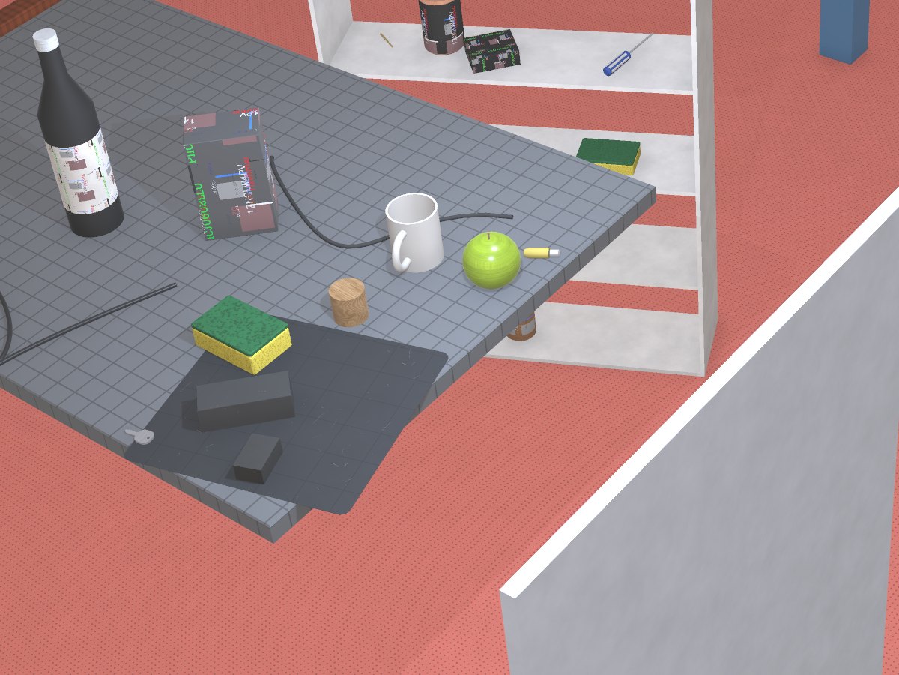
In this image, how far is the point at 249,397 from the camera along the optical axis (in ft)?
7.344

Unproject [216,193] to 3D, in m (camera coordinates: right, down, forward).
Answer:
(-0.311, -0.192, 2.500)

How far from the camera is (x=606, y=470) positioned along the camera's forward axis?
3446mm

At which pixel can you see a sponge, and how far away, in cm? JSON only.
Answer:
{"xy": [241, 334], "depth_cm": 233.0}

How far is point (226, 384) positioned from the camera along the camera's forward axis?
2262mm

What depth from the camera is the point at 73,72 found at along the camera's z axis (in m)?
2.924

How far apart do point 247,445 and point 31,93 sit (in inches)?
37.35

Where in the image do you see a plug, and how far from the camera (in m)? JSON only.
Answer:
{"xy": [541, 253], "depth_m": 2.432}

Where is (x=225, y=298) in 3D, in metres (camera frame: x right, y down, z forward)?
(-0.286, -0.049, 2.389)

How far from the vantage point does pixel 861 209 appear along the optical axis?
3955mm

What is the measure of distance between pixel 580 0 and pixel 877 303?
2569mm

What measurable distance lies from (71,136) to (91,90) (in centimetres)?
41.9

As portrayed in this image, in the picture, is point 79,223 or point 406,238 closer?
point 406,238

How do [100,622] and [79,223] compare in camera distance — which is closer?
[79,223]

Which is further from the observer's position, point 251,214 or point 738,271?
point 738,271

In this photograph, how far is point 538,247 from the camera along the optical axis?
243.7cm

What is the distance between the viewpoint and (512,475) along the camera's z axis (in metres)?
3.461

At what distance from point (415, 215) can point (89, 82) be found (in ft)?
2.319

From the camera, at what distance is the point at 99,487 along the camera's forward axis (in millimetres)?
3557
